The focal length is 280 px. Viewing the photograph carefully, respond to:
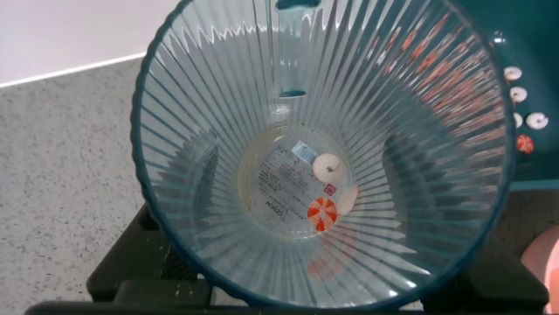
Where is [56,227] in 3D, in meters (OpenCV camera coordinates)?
(-0.233, 0.075, 0.299)

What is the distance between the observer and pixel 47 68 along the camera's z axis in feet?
1.17

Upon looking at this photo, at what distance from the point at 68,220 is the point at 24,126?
0.466 feet

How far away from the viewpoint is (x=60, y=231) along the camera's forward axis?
297 mm

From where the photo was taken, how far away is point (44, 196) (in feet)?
1.02

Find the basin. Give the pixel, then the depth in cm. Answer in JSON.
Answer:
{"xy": [524, 52], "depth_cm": 29.3}

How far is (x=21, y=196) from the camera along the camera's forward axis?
1.027ft

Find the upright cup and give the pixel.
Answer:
[321,153]

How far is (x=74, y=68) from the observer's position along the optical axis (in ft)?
1.19

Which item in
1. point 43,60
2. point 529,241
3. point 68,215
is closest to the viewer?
point 529,241

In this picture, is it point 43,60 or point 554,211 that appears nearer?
point 554,211

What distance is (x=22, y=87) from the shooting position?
362 mm

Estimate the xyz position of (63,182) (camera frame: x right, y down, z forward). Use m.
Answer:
(-0.237, 0.029, 0.314)

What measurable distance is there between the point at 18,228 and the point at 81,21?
235 mm

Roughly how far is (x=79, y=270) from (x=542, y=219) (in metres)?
0.45

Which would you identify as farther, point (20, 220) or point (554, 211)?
point (20, 220)

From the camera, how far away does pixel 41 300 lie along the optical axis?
0.28m

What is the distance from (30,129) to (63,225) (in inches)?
5.32

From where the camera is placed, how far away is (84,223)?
298 millimetres
